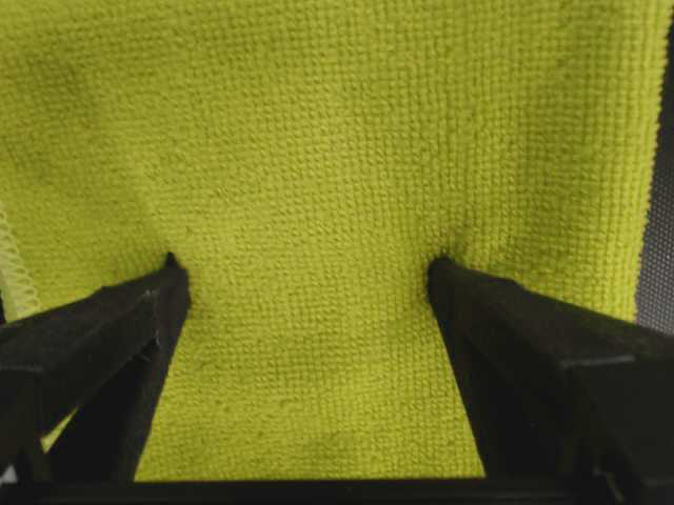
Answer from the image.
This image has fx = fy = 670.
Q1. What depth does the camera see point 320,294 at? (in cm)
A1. 15.7cm

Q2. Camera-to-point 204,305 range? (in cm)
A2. 15.8cm

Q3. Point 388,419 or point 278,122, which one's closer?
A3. Point 278,122

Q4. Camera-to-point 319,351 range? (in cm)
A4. 16.1cm

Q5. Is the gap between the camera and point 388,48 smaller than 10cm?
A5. No

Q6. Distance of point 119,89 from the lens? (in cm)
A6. 14.3cm

